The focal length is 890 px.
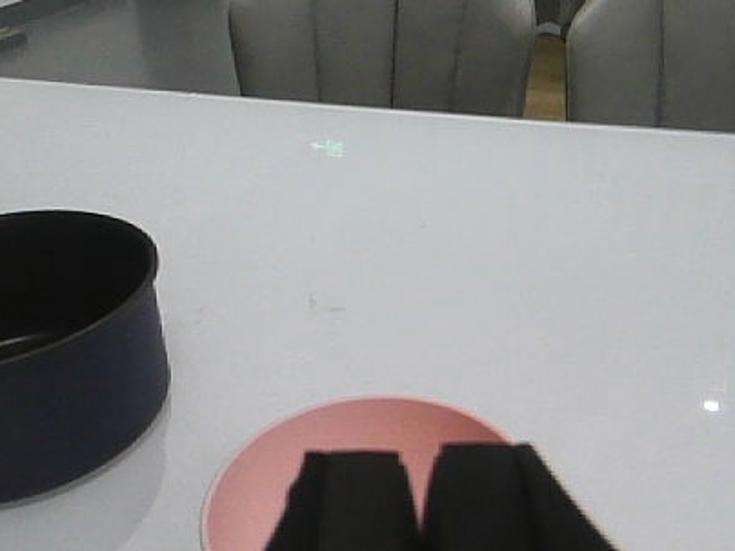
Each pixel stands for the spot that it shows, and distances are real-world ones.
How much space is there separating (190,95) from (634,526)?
761 millimetres

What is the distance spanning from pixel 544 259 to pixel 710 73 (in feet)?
2.332

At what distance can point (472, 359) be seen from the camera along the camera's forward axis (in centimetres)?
53.8

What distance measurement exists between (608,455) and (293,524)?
39.1 cm

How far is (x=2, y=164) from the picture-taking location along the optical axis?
34.00 inches

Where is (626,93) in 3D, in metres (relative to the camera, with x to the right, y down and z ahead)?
(0.352, -0.247, 1.206)

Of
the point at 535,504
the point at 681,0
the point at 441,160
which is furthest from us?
the point at 681,0

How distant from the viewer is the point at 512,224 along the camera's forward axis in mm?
695

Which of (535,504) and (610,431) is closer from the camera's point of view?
(535,504)

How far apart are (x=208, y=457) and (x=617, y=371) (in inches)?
9.33

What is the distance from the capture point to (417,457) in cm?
40.9

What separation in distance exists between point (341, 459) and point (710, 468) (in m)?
0.388

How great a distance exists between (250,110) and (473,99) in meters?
0.457

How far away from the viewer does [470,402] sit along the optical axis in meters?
0.501

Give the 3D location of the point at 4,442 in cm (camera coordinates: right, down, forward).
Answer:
(-16.9, 7.8, 42.6)

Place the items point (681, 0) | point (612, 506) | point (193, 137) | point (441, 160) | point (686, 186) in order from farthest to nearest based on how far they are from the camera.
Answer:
point (681, 0) > point (193, 137) > point (441, 160) > point (686, 186) > point (612, 506)

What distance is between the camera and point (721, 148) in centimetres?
81.1

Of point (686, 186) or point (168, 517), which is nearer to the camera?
point (168, 517)

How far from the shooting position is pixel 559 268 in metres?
0.631

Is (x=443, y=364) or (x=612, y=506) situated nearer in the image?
(x=612, y=506)

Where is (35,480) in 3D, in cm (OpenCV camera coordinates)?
(-16.2, 10.0, 44.6)

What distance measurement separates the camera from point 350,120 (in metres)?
0.925

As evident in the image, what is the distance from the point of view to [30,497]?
453mm
